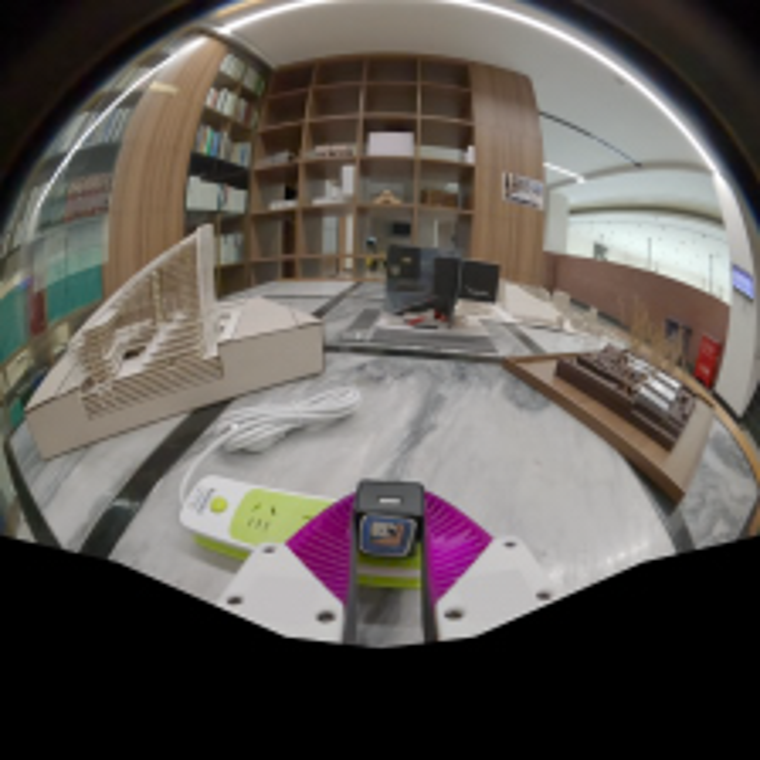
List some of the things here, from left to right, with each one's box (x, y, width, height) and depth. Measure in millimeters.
1. white coiled cable: [180, 387, 183, 115], 292 mm
2. green and white power strip: [180, 475, 241, 115], 183 mm
3. white box: [187, 176, 30, 34], 1621 mm
4. white box: [221, 187, 27, 27], 2034 mm
5. white box: [366, 132, 48, 24], 2164 mm
6. black computer monitor: [383, 244, 78, 72], 783 mm

